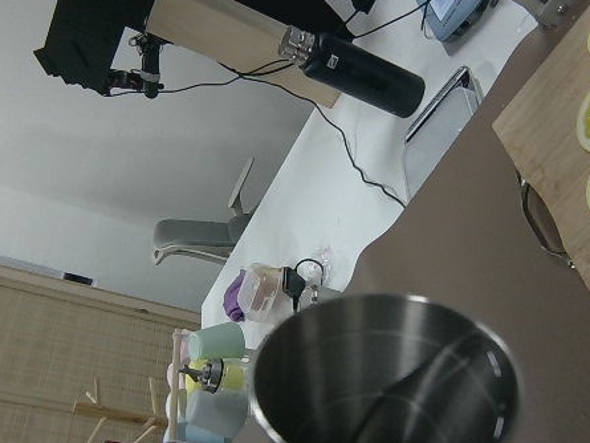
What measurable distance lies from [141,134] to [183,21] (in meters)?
1.649

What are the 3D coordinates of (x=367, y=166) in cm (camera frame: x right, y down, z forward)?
(12.5, -9.4, 104.7)

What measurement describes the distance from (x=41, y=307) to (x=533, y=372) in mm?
1996

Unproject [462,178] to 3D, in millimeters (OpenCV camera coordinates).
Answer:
(165, -43, 602)

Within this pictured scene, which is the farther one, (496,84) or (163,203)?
(163,203)

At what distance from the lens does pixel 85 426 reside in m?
1.935

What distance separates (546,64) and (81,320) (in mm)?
1983

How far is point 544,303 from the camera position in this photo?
45.8cm

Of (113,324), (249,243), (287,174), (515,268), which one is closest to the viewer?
(515,268)

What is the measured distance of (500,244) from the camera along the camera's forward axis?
0.522 m

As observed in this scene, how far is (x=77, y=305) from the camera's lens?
2213 mm

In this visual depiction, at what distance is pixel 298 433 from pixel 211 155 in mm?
2667

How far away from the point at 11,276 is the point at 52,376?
404 mm

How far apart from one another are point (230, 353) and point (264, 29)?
0.604 metres

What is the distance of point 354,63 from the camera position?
89.5cm

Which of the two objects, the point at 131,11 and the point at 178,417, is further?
the point at 131,11

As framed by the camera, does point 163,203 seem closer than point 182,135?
No

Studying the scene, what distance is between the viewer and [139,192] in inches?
114.18

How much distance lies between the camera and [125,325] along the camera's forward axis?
2250 mm

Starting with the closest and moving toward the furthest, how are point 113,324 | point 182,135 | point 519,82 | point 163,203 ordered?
point 519,82, point 113,324, point 182,135, point 163,203

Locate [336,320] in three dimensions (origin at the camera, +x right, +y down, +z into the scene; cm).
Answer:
(1.5, 3.6, 22.7)

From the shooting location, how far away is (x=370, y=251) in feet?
2.326

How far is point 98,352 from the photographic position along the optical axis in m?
2.130
